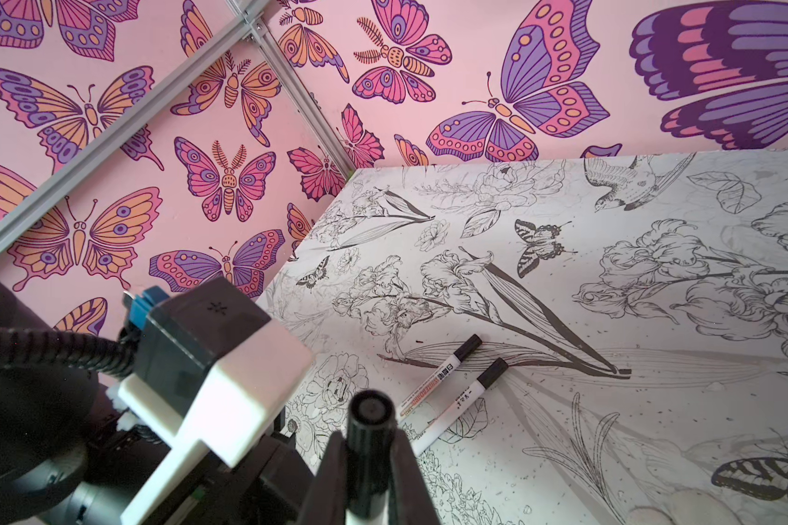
- Determine the physical width of the black cap at (371,409).
- around 1 centimeter
- How long does the black cap at (371,409) measure from end to end?
- around 3 centimeters
- Distance of the white pen at (495,370) relative to the black cap at (371,409)?
- around 29 centimeters
